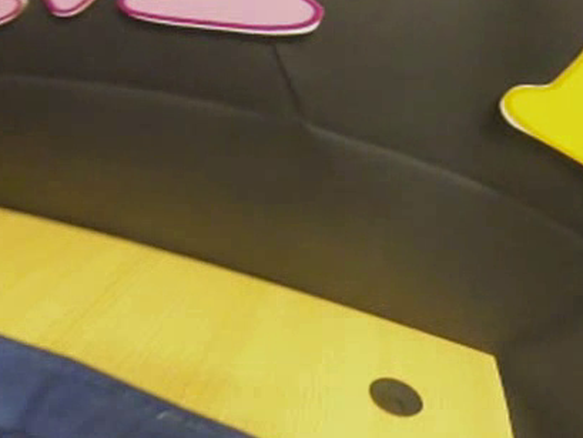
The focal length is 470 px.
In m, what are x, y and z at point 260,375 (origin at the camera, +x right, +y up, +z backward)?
(-0.025, -0.148, -0.358)

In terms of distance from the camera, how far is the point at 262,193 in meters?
0.40

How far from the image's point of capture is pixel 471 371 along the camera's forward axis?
0.47 metres

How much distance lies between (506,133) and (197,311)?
1.042ft

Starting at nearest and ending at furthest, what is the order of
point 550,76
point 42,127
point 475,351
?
point 550,76 → point 42,127 → point 475,351

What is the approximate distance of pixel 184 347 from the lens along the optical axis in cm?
36.1

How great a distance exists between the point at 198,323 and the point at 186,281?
6.3cm

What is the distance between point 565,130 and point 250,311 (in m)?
0.34

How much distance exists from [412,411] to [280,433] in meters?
0.14

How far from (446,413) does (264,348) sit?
0.645 ft

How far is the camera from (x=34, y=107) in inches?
13.77

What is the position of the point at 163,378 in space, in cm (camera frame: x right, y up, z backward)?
(-9.9, -13.7, -31.9)

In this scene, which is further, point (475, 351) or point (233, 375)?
point (475, 351)

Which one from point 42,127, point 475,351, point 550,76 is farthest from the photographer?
point 475,351

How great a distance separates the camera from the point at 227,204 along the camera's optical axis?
0.41 meters

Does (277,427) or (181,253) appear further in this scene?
(181,253)

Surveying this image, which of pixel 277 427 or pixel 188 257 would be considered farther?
pixel 188 257

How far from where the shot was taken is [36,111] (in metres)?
0.35

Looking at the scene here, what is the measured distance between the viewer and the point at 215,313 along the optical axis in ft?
1.36

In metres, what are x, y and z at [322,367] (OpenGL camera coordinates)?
(0.031, -0.151, -0.393)

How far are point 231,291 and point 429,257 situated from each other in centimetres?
19.9

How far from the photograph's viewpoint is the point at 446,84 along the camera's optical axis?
0.29 meters

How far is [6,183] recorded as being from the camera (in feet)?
1.38
